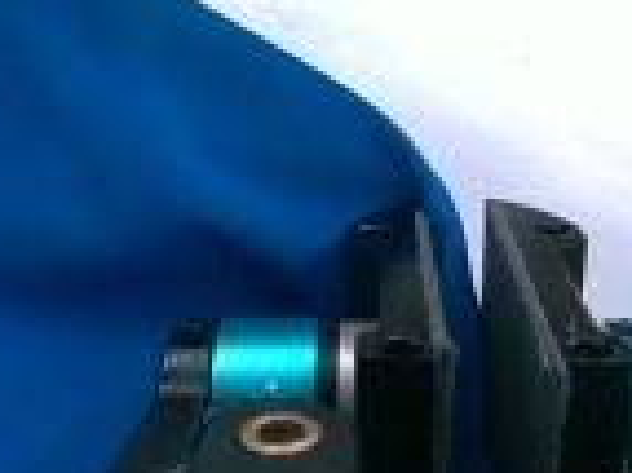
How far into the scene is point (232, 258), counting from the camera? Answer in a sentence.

Its depth is about 0.154 m.

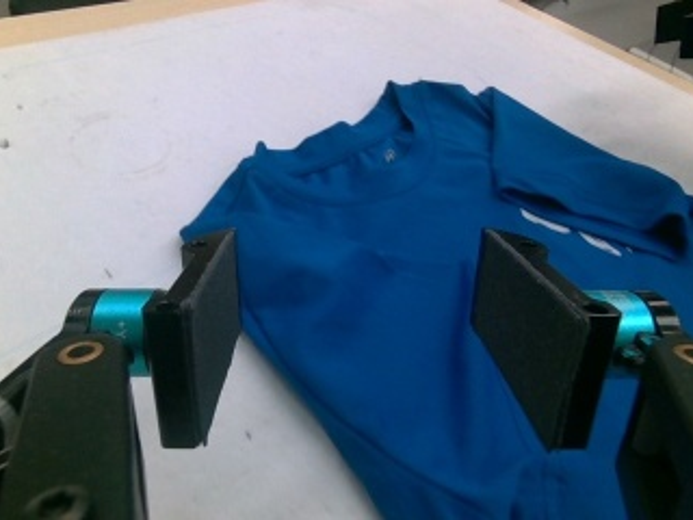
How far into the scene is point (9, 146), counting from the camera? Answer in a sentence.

Its depth is about 0.222 m.

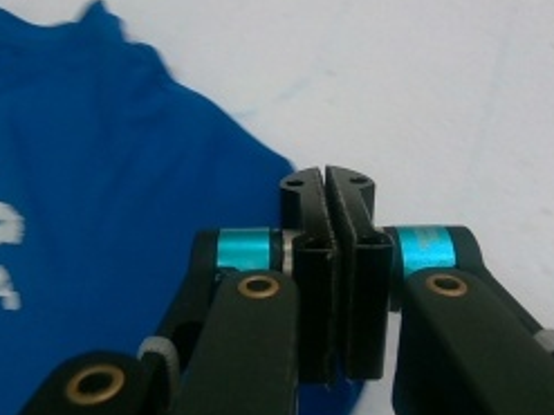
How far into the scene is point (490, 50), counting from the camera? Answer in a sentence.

Its depth is about 0.200 m.

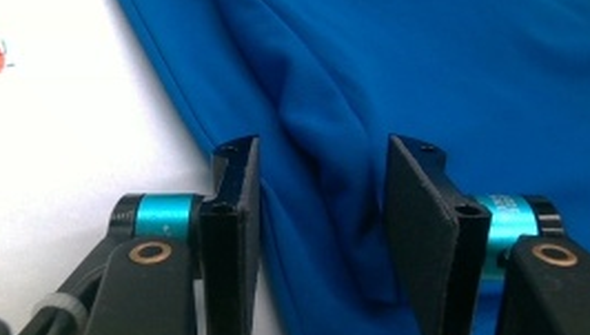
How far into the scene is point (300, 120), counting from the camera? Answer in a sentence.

Its depth is about 0.113 m.

